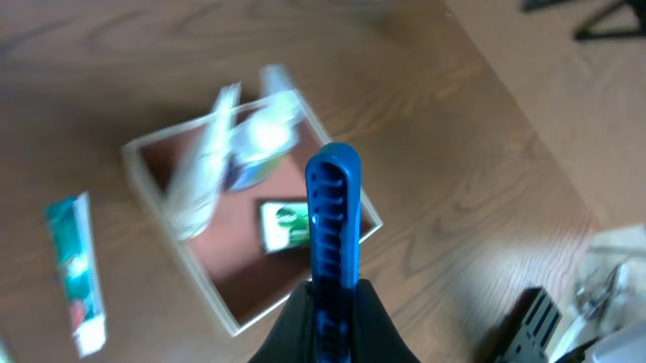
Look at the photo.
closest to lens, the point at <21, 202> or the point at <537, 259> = point at <21, 202>
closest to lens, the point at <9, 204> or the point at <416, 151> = point at <9, 204>
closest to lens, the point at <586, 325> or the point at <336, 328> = point at <336, 328>
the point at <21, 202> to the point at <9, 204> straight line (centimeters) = 0.8
